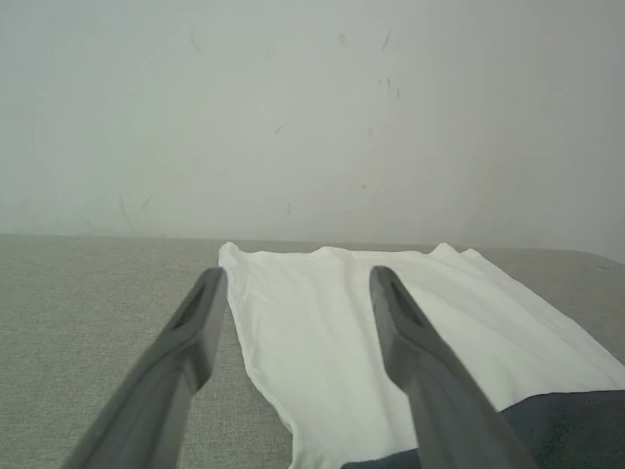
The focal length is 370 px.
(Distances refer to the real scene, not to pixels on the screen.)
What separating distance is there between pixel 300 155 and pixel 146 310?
0.350 m

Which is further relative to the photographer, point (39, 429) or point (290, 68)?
point (290, 68)

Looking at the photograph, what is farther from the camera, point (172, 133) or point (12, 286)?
point (172, 133)

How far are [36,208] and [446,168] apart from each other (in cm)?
67.1

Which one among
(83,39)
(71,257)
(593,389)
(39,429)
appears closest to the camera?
(39,429)

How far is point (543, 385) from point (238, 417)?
233 mm

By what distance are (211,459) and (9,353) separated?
173 mm

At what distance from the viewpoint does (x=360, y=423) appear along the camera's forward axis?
9.46 inches

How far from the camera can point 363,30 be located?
1.668ft

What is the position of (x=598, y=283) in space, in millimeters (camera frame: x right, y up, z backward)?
(374, -65, -475)

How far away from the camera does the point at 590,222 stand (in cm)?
74.8

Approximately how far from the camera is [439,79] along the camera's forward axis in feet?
1.833

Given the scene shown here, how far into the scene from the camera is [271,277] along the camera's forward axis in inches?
15.14

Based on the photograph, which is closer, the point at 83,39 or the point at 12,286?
the point at 12,286

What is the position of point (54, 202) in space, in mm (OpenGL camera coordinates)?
(-401, 50, -563)

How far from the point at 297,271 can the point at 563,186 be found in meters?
0.588

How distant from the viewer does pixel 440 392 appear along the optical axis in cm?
6.8

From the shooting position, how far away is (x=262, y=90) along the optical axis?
0.528 metres

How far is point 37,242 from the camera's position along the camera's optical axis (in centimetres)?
42.2

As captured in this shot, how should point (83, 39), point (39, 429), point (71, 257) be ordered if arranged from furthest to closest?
point (83, 39)
point (71, 257)
point (39, 429)

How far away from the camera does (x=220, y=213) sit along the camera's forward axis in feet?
2.015

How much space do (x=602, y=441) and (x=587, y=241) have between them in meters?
0.685

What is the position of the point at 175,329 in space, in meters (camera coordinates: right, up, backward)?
(-0.031, -0.021, -0.083)
